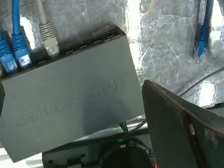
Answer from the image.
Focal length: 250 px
**Question:** What distance along the pointing axis separates the jaws from the switch port seen at (73, 50)?
**Answer:** 8.4cm

**Question:** Are the gripper and the switch port seen at (73, 50) aligned to within 3cm? (Y/N)
**Answer:** N

